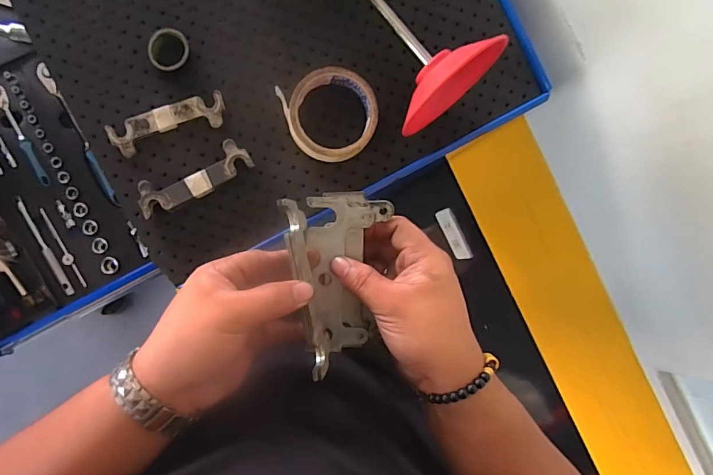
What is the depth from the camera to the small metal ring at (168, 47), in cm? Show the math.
Opposite edges: (168, 27), (168, 73)
Physical size across the line of sight ~ 4.7 cm
Size in the image = 73 - 27 = 46 px
Focal length ~ 430 px
Depth = focal length * physical size / size in the image = 430 * 4.7 / 46 = 43.9 cm
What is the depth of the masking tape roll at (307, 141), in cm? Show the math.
Opposite edges: (316, 70), (348, 160)
Physical size across the line of sight ~ 10.1 cm
Size in the image = sqrt((348 - 316)**2 + (160 - 70)**2) = 96 px
Depth = focal length * physical size / size in the image = 430 * 10.1 / 96 = 45.2 cm
